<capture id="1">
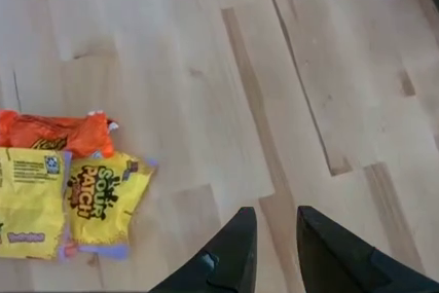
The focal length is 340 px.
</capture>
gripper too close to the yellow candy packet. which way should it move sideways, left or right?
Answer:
right
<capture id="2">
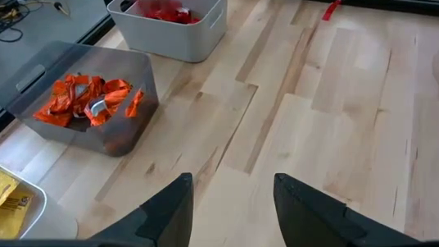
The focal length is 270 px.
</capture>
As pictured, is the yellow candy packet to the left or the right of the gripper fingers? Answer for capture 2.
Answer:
left
